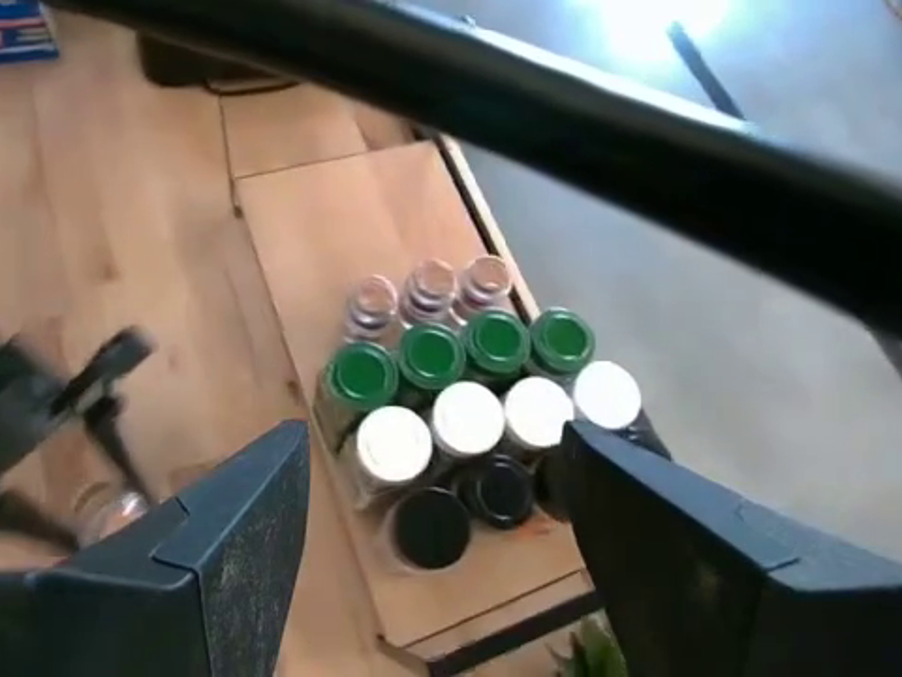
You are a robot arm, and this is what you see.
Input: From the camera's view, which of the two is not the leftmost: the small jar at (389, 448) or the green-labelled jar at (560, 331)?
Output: the green-labelled jar
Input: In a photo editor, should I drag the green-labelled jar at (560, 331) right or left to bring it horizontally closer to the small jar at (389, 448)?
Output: left
